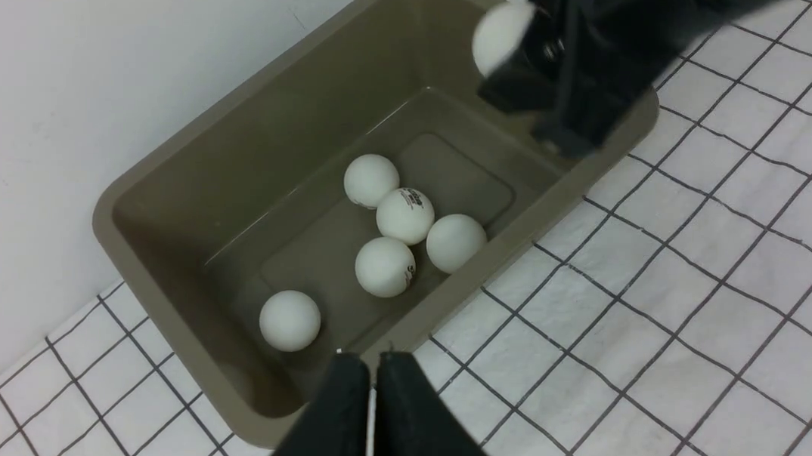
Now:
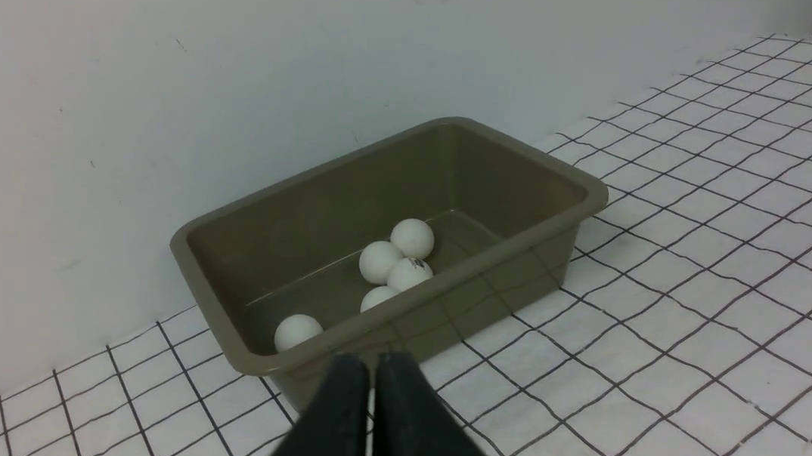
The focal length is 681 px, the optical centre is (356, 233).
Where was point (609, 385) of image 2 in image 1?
[666, 336]
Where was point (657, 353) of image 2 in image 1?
[713, 283]
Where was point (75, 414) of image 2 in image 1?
[41, 443]
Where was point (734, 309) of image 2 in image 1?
[793, 210]
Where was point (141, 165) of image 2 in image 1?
[22, 134]
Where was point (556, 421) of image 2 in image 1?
[614, 394]
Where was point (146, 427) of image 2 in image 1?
[133, 453]
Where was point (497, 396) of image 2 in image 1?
[540, 365]
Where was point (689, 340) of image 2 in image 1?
[747, 262]
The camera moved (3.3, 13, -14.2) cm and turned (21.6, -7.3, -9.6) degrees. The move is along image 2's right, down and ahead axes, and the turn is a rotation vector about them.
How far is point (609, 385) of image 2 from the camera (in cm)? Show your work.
Same point in image 1: (666, 336)
Lens distortion: small
With the camera's turn undone = (666, 336) rotated by (-21.6, 7.3, 9.6) degrees = (791, 726)
Parallax in y = 726 - 385 = 341 px
Pixels from centre = 726 - 233 = 493 px
Depth = (focal length * move down - pixels from centre * move ahead) / parallax = (681 * 13 - 493 * (-14.2)) / 341 = (8853 - (-7000.6)) / 341 = 15853.6 / 341 = 46.5 cm
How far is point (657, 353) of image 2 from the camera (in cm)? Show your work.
Same point in image 1: (713, 283)
Lens distortion: small
With the camera's turn undone = (713, 283) rotated by (-21.6, 7.3, 9.6) degrees = (850, 664)
Parallax in y = 664 - 353 = 311 px
Pixels from centre = 664 - 233 = 431 px
Depth = (focal length * move down - pixels from centre * move ahead) / parallax = (681 * 13 - 431 * (-14.2)) / 311 = (8853 - (-6120.2)) / 311 = 14973.2 / 311 = 48.1 cm
